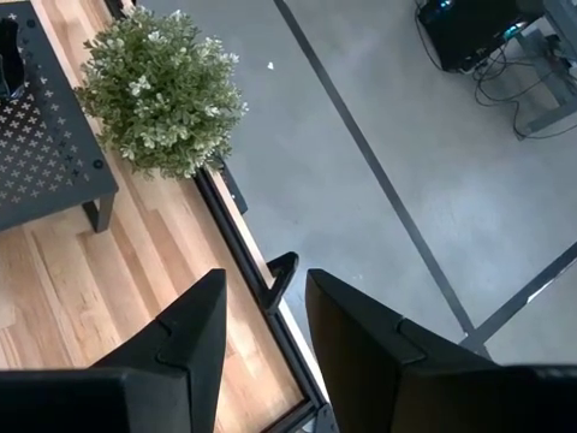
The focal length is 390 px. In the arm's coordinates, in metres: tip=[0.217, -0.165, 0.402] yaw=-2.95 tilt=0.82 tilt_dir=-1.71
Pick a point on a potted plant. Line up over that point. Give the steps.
Potted plant: pixel (159, 90)
Going straight down, the gripper lands at: (129, 359)
Offset right in the picture ≈ -0.015 m, after correcting for the viewing angle (in raw pixels, the point is right of the landing spot)
Offset up in the picture ≈ 0.259 m
Picture right, in the arm's axes = (cos(yaw), sin(yaw)) = (cos(-2.95), sin(-2.95)) = (-0.982, -0.190)
Picture up, in the arm's axes = (-sin(yaw), cos(yaw)) = (0.190, -0.982)
Move = offset right * picture right + offset up * picture up = -0.015 * (-0.982, -0.190) + 0.259 * (0.190, -0.982) = (0.064, -0.251) m
Target = tip + move = (0.217, -0.165) + (0.064, -0.251) = (0.281, -0.416) m
Distance to move = sqrt(0.064^2 + (-0.251)^2) = 0.259 m
Lined up already (within 0.02 m)? 0.259 >= 0.02, so no
